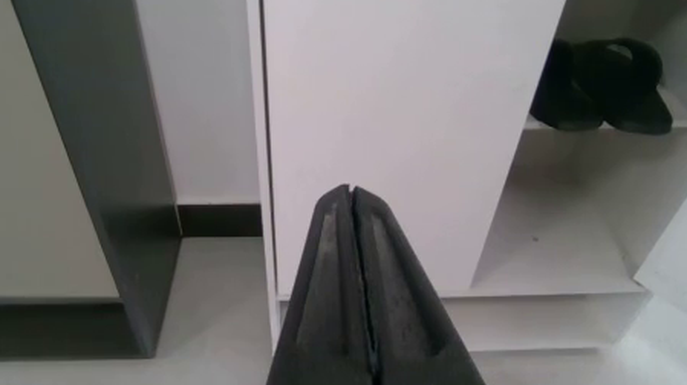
closer to camera (pixel (x=121, y=350) vs pixel (x=231, y=170)): pixel (x=121, y=350)
closer to camera (pixel (x=618, y=287) vs pixel (x=329, y=19)): pixel (x=329, y=19)
pixel (x=9, y=112) or pixel (x=669, y=260) nearer camera: pixel (x=9, y=112)
pixel (x=152, y=17) camera depth: 66.2 centimeters
pixel (x=231, y=170) distance from pixel (x=152, y=17): 25.9 centimeters
